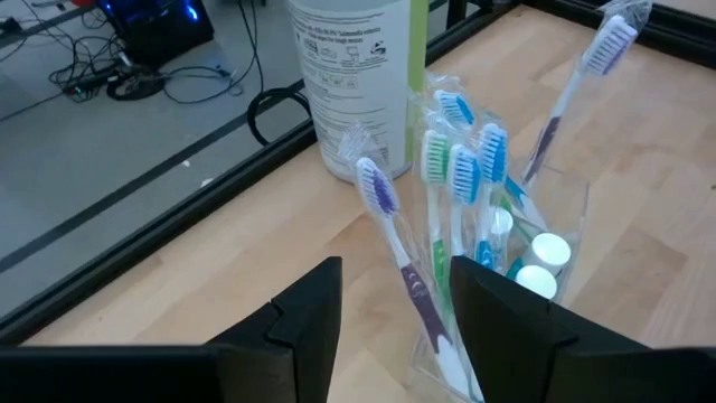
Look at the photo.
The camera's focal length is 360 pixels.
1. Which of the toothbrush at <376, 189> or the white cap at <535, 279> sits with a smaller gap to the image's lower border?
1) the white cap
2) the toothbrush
1) the white cap
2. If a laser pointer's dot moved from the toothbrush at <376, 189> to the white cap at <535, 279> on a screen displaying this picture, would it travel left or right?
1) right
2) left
1) right
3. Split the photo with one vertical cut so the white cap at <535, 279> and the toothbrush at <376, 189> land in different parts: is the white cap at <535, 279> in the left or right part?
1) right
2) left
1) right
